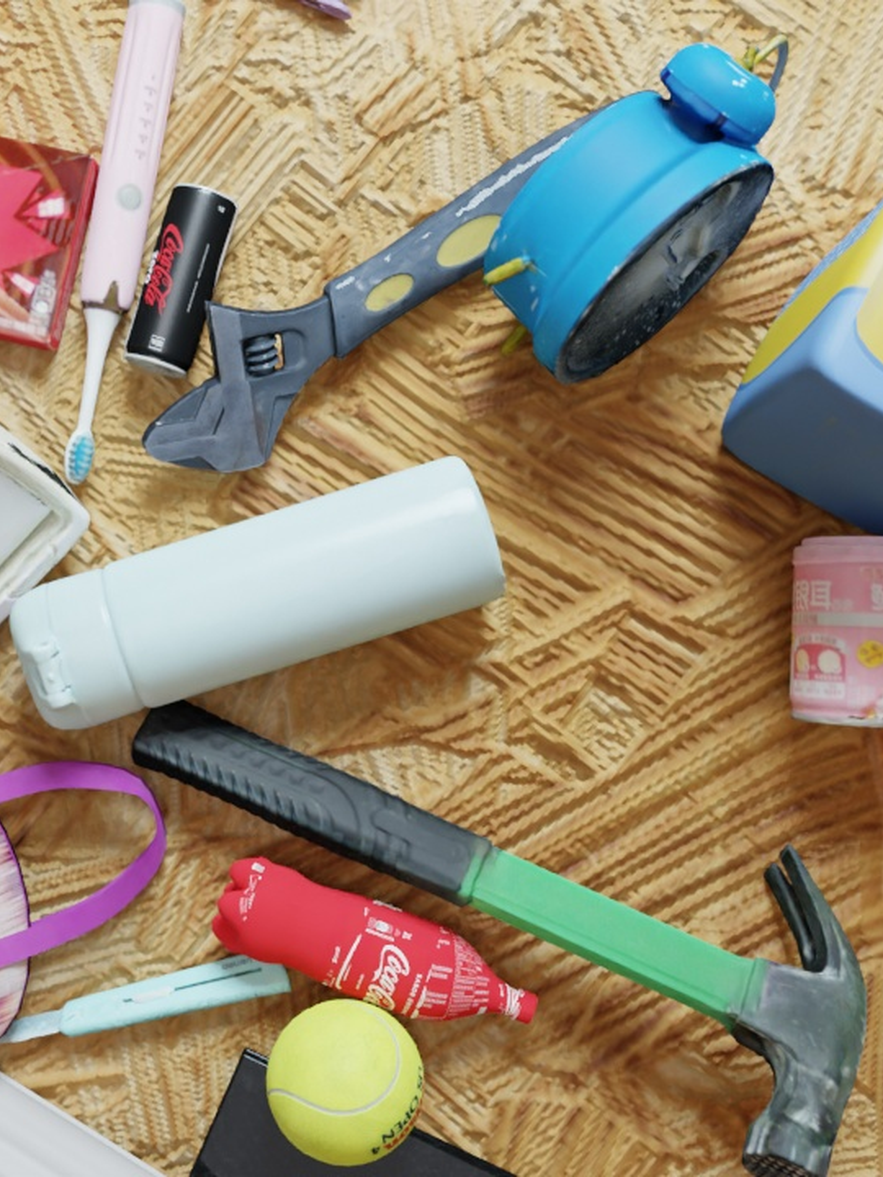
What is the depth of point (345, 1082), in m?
0.59
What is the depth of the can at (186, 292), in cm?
66.9
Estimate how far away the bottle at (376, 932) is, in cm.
64.4
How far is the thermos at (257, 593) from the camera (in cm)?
64.0
